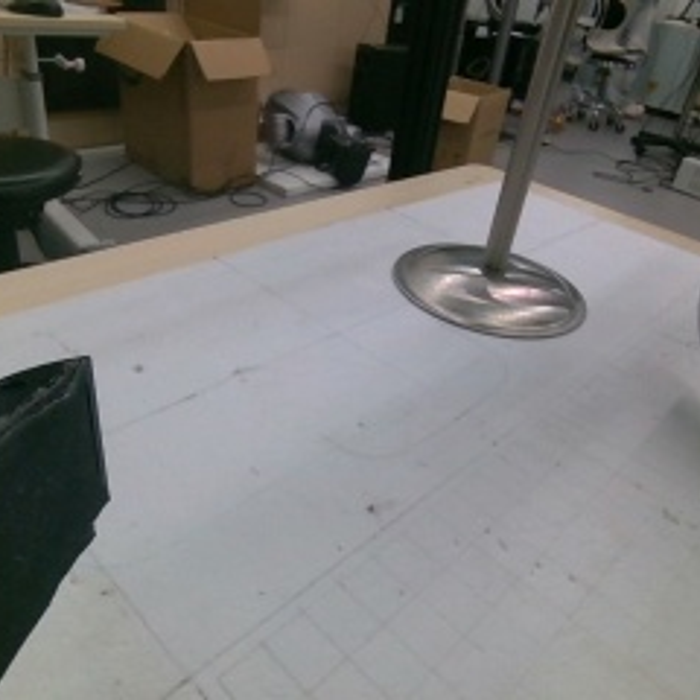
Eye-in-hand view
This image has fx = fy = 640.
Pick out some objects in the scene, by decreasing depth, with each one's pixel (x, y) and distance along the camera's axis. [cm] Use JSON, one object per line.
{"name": "office chair", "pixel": [605, 39], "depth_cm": 391.0}
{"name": "black computer tower", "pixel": [377, 83], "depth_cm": 313.3}
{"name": "cardboard box", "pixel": [473, 115], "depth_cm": 268.2}
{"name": "cardboard box", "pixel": [188, 91], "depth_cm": 211.3}
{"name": "metal utensil stand", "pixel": [491, 290], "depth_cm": 47.6}

